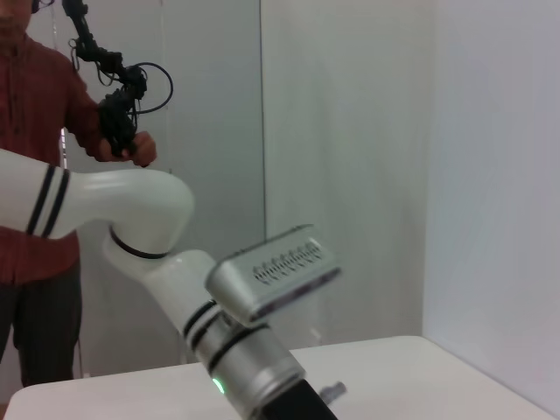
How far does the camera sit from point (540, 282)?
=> approx. 0.61 m
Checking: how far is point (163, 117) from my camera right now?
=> approx. 1.74 m
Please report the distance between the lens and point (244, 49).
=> approx. 1.77 m
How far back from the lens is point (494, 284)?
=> approx. 0.68 m
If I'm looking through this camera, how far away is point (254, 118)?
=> approx. 1.83 m
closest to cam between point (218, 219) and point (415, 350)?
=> point (415, 350)
